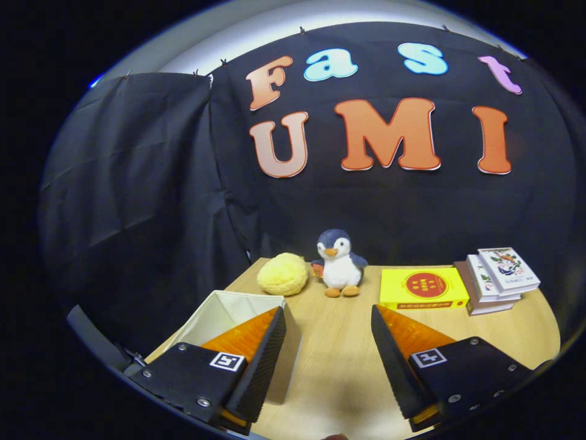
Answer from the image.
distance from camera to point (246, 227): 45 inches
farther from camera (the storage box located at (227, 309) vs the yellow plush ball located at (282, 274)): the yellow plush ball
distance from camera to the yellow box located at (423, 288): 18 inches
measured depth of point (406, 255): 28 inches
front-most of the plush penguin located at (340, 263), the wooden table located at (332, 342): the wooden table
